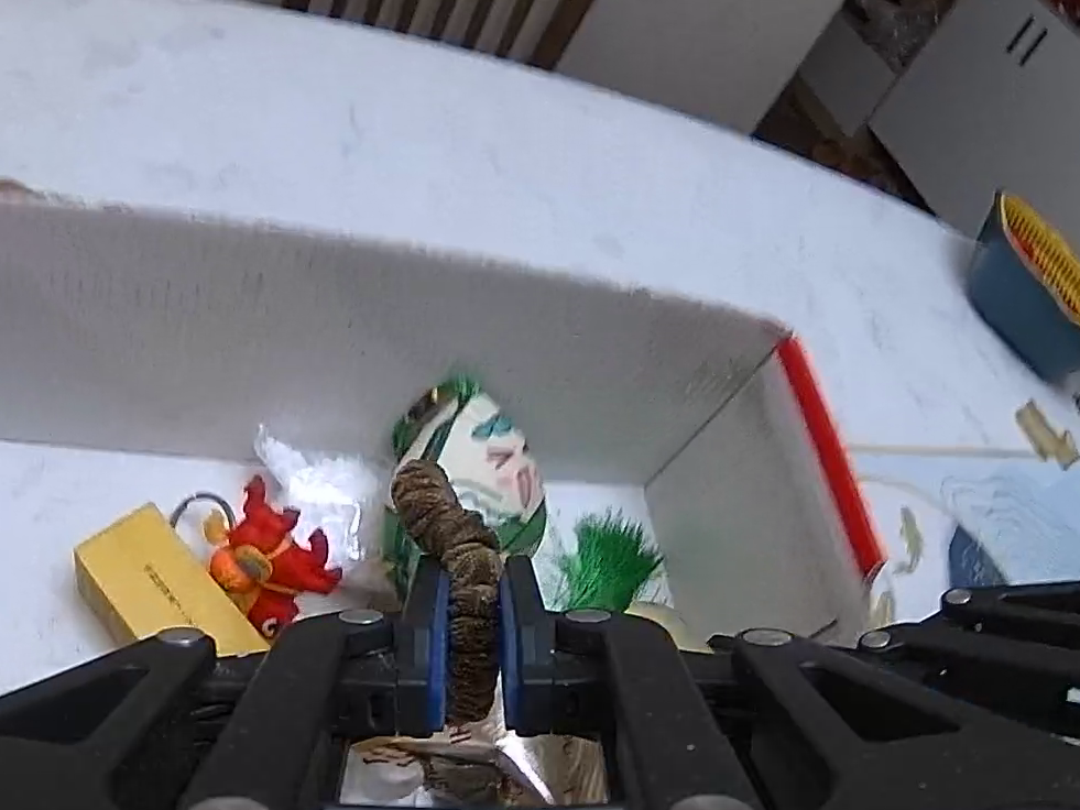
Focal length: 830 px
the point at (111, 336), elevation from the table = 6 cm
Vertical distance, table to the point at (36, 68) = 0 cm
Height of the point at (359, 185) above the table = 0 cm
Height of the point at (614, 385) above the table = 7 cm
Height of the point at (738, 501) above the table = 6 cm
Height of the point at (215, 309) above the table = 8 cm
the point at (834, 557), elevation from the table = 9 cm
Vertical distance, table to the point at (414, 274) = 10 cm
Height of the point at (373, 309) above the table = 8 cm
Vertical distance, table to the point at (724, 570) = 4 cm
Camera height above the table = 26 cm
